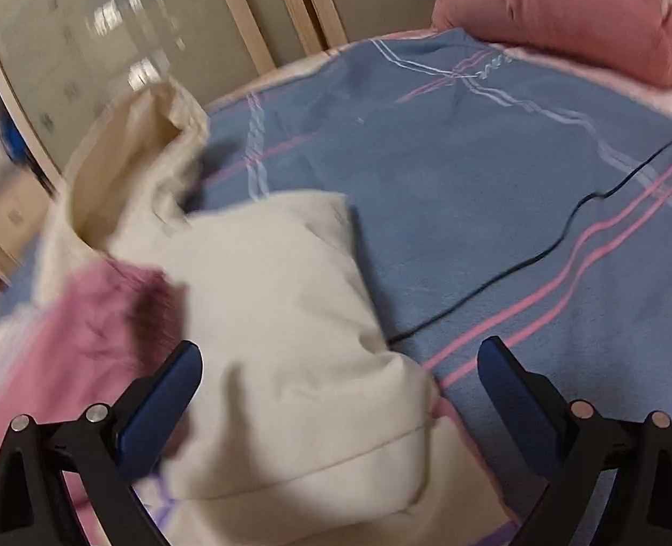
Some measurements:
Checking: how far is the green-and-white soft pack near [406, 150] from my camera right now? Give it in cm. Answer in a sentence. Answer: I can't spot any green-and-white soft pack.
Distance of the spot at pixel [462, 256] from the lens? Give it in cm. Tell me briefly. Answer: Estimated at 19.6 centimetres.
Give a pixel on a blue sheet, and its distance along the optical axis in cm. Answer: [481, 155], 25.8 centimetres
